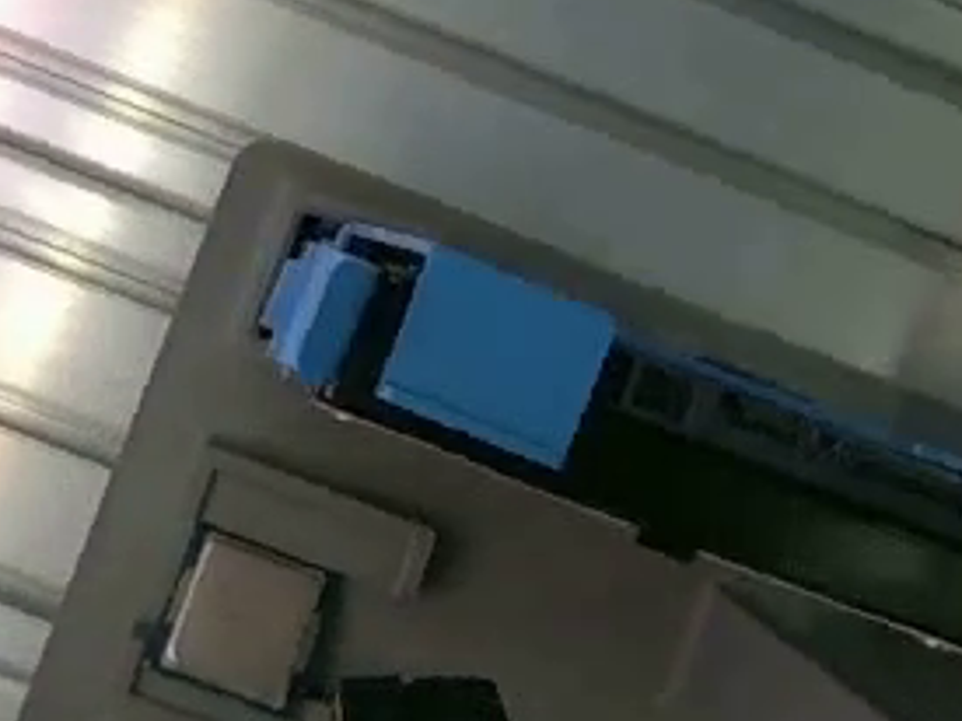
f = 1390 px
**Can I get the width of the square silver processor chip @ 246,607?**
32 mm

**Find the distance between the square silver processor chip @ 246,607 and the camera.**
320 mm

